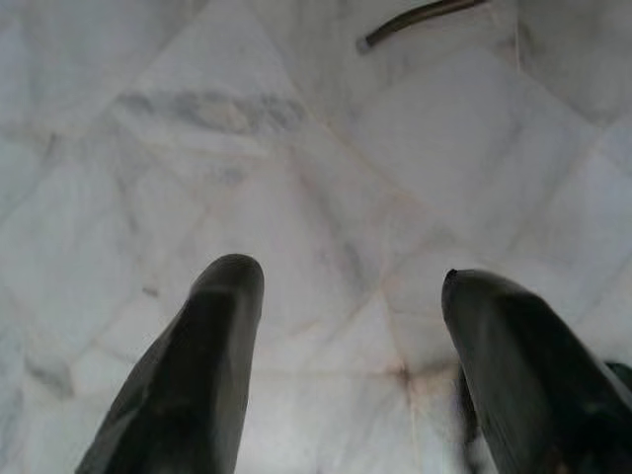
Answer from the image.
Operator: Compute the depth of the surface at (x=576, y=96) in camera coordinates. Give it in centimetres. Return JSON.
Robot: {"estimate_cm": 76.3}
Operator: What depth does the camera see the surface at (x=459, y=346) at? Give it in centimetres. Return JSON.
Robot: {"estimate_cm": 9.1}
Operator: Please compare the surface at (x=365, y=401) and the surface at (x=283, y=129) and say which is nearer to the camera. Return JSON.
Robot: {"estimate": "surface at (x=365, y=401)"}
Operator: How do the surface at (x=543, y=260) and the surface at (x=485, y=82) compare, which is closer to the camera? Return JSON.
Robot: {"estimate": "surface at (x=543, y=260)"}
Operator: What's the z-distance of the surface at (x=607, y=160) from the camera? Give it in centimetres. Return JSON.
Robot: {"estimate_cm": 68.8}
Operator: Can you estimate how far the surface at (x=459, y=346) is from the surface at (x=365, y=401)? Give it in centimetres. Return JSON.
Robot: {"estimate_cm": 60.1}
